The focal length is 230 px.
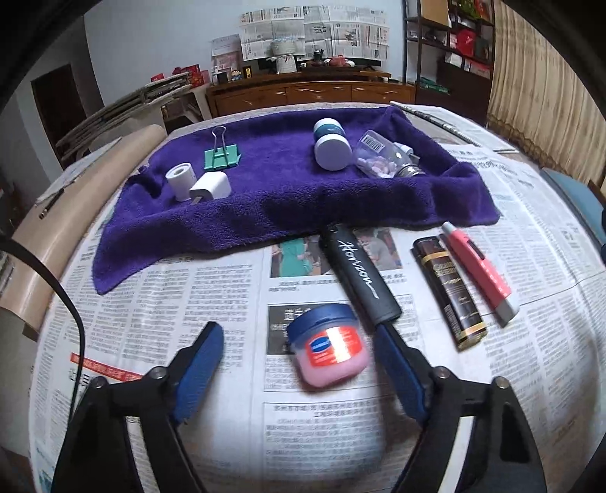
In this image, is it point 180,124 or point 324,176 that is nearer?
point 324,176

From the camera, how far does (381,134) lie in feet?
0.891

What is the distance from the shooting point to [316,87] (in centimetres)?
153.5

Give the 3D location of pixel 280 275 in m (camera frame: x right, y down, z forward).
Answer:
(-0.012, 0.007, 0.150)

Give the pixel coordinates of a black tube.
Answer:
[360,281]

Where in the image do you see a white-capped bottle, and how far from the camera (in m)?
(331, 146), 0.197 m

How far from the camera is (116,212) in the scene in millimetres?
166

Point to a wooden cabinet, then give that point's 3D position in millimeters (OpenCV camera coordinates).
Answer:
[311, 93], at (98, -1429, 1573)

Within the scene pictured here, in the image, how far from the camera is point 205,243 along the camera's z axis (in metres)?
0.154

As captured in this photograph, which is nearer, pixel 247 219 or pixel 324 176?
pixel 247 219

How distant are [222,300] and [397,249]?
0.405 ft

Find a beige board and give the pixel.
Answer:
[57, 228]

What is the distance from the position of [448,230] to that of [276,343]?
14.5cm

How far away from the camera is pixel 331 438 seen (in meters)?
0.087

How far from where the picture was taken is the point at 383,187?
146 millimetres

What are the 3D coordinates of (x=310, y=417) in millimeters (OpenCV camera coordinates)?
(5, 74, 95)

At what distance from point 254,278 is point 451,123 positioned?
1.688 feet

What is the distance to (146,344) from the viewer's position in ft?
0.405

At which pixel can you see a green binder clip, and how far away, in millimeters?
(222, 157), 242 millimeters

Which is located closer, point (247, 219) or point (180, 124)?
point (247, 219)

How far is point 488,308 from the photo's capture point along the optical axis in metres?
0.117

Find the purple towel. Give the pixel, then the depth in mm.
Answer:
(284,197), 146 mm

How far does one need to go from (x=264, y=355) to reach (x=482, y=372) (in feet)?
0.421
